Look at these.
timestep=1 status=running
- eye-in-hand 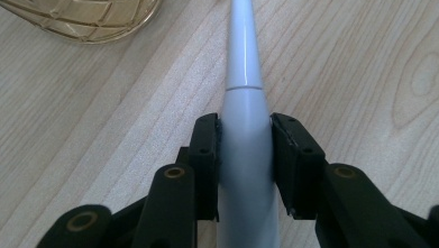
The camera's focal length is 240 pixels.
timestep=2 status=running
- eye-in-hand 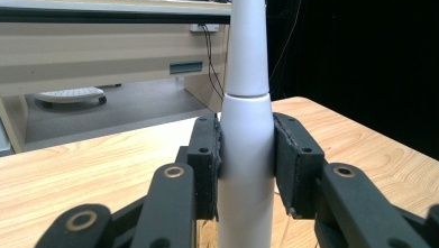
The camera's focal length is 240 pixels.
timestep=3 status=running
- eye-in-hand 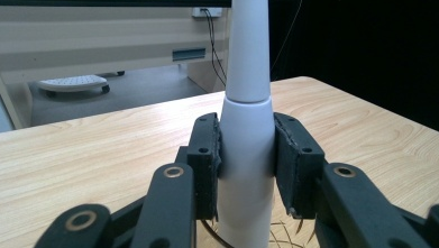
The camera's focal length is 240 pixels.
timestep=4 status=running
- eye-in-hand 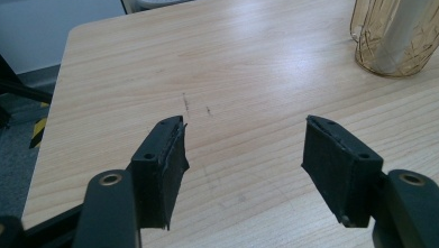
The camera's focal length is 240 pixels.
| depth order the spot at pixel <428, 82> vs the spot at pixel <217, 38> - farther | spot at pixel <217, 38> |
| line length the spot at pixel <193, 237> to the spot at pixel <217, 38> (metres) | 0.275 |
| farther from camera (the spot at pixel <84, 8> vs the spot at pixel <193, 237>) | spot at pixel <84, 8> |
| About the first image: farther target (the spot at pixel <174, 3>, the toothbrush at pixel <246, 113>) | spot at pixel <174, 3> |
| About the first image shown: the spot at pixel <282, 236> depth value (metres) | 0.112 |
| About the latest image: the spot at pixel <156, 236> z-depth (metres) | 0.176 |
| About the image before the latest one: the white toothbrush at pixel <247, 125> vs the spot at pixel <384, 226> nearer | spot at pixel <384, 226> |
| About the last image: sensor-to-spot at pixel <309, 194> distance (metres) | 0.185 |
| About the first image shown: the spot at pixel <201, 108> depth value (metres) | 0.115 |
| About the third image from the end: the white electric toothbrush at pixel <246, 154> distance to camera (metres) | 0.091 |
